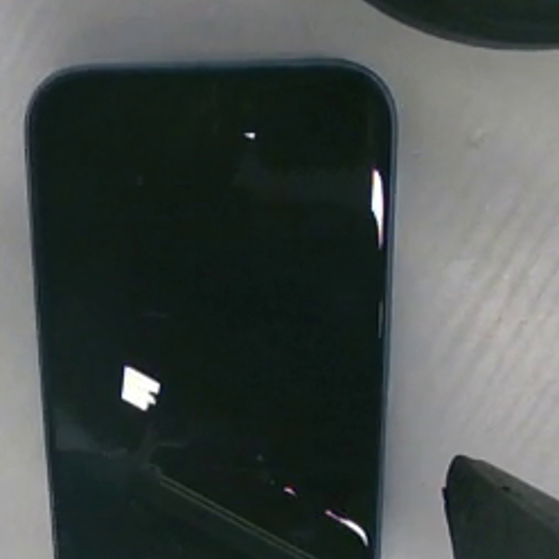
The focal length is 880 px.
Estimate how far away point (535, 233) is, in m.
0.18
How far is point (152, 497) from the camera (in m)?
0.19
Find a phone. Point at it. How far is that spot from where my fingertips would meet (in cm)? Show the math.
Where the fingertips would meet: at (190, 481), depth ≈ 14.9 cm
Phone: at (213, 208), depth ≈ 17.5 cm
Ahead = object depth - fingertip depth = 17.5 - 14.9 = 2.6 cm
Right of the fingertips ≈ 0.4 cm
Down from the fingertips ≈ -5.1 cm
Total distance = √(ahead² + right² + down²) = √(2.6² + 0.4² + (-5.1)²) = 5.7 cm
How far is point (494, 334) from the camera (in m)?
0.18
